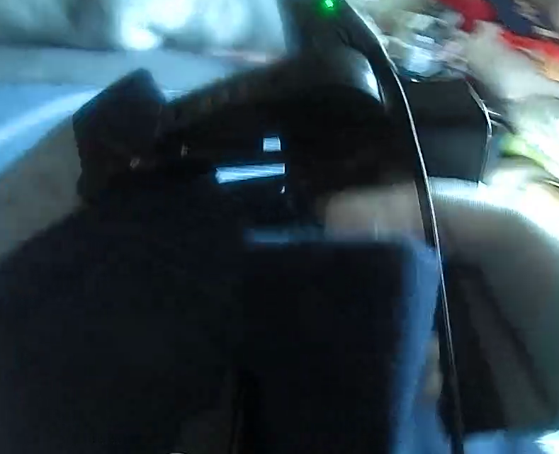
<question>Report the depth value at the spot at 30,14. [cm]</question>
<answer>approximately 79.9 centimetres</answer>
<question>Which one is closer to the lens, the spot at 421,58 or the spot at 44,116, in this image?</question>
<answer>the spot at 44,116</answer>
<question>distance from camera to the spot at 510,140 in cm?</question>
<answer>approximately 154.5 centimetres</answer>
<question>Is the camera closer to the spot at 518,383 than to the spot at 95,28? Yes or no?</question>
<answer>yes</answer>
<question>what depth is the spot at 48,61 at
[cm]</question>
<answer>approximately 68.9 centimetres</answer>
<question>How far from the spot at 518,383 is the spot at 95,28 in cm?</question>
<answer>approximately 103.6 centimetres</answer>
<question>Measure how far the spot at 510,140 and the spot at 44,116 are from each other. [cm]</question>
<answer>approximately 162.5 centimetres</answer>
